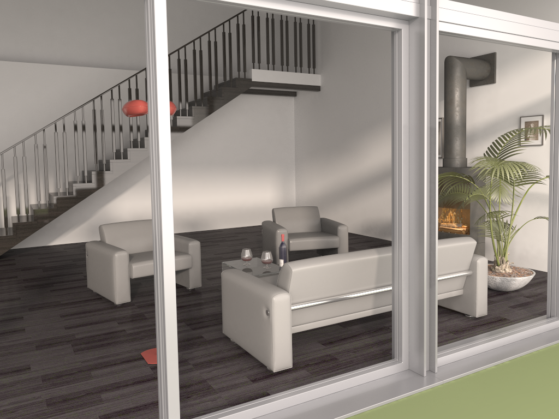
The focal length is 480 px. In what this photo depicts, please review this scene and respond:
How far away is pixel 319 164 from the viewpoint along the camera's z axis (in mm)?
9642

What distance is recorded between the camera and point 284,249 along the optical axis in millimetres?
4886

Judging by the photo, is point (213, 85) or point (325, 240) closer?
point (325, 240)

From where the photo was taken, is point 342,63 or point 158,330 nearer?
point 158,330

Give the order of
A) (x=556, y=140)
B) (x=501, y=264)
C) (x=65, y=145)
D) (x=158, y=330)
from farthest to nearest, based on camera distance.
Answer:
(x=65, y=145) > (x=501, y=264) > (x=556, y=140) > (x=158, y=330)

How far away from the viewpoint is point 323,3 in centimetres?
259

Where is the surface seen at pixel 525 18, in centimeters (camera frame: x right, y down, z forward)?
(173, -121, 340)

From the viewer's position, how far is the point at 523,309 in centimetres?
433

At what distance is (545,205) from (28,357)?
547cm

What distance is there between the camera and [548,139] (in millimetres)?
5580

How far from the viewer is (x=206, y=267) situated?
20.6ft

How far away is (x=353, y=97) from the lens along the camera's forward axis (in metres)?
8.60

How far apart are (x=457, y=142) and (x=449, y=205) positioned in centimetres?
79

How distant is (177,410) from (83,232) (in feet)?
22.2

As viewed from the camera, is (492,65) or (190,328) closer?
(190,328)

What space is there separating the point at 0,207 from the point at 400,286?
23.0 ft

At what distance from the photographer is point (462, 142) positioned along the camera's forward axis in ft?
19.6

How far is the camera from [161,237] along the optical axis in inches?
86.4

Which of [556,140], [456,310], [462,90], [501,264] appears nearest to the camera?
[556,140]

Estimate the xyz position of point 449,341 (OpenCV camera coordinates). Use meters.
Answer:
(1.27, 1.13, 3.62)

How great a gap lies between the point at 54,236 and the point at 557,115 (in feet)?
24.6

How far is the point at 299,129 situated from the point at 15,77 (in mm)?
5280

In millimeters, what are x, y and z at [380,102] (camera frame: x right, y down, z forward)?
(1668, -1457, 8011)
